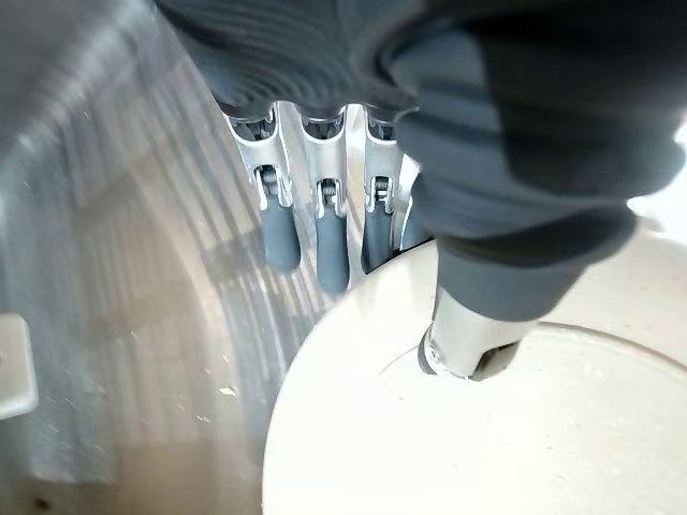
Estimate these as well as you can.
**How far back from the lens is pixel (x=230, y=54) in millimeters? Number only.**
69

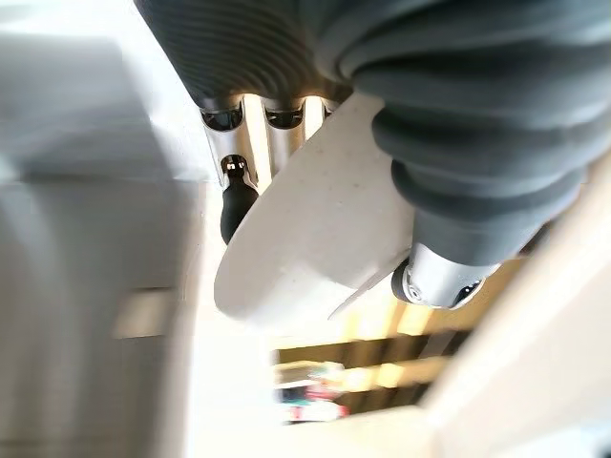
**How far back from the lens is pixel (x=341, y=95) in millimeters? Number only.**
92

